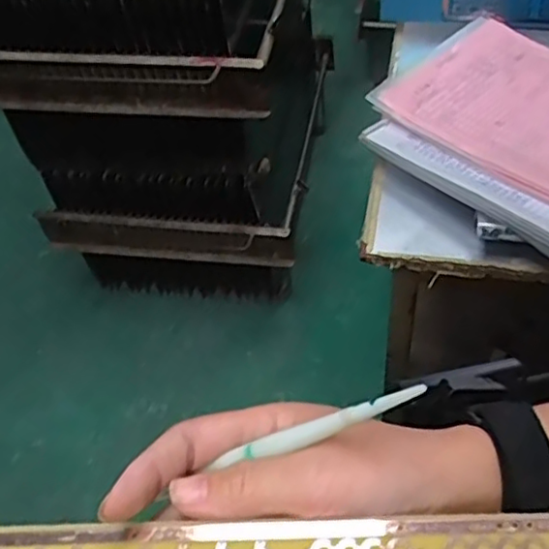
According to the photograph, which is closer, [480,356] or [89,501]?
[480,356]

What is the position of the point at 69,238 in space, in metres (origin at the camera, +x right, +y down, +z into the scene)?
(-0.330, -0.062, 1.076)

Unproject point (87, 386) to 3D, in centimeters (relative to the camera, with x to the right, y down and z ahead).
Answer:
(-29.3, 17.4, 108.0)

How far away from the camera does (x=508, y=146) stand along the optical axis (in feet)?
1.906

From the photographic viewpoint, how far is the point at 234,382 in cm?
111.7

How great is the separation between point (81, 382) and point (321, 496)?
890 millimetres

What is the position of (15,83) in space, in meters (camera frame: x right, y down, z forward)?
(-0.318, -0.238, 0.803)

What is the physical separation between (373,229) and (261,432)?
1.090 feet

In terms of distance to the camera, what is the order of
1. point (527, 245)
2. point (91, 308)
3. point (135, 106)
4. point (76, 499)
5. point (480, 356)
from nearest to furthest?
point (527, 245), point (135, 106), point (480, 356), point (76, 499), point (91, 308)

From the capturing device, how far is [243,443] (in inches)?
10.97

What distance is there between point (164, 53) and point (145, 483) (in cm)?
59.6

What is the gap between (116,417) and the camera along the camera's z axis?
1.083m

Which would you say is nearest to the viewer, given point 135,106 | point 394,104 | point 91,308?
point 394,104

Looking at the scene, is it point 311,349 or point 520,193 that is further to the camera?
point 311,349

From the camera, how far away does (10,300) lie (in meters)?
1.223

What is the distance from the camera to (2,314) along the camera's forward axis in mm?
1206

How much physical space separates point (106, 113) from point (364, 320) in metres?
0.545

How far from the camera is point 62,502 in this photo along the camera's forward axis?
3.452 feet

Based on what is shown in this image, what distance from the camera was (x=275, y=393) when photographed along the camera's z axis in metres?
1.112

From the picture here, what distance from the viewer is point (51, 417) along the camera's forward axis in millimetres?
1068

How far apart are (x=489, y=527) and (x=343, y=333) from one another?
2.862ft

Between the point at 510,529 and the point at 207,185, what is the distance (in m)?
0.758

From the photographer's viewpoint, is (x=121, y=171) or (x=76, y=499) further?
(x=76, y=499)
